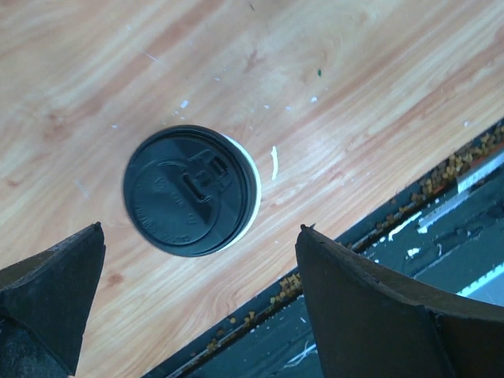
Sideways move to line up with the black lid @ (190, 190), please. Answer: left by 0.7 centimetres
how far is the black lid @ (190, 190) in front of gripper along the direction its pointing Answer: approximately 5.8 centimetres
